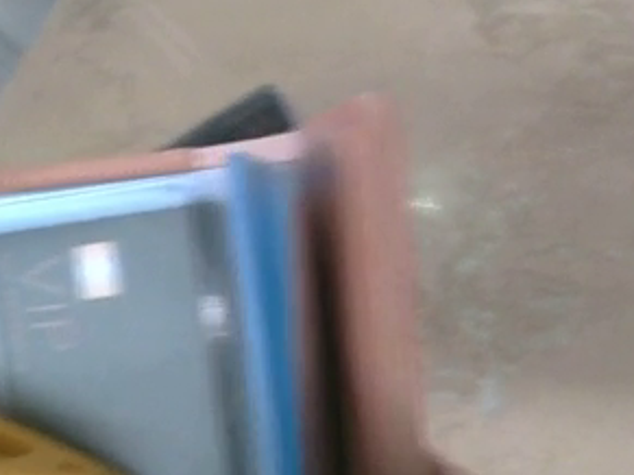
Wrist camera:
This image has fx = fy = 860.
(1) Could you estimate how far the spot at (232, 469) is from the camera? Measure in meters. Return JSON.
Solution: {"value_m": 0.171}
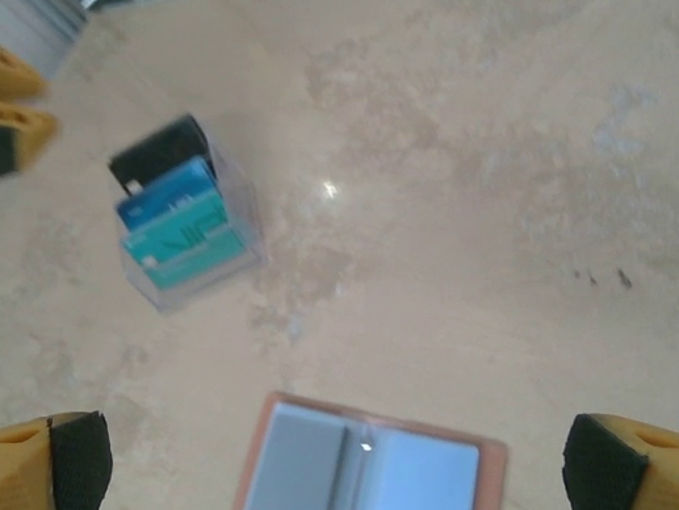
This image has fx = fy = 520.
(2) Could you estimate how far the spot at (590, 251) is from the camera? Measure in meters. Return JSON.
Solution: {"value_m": 0.317}
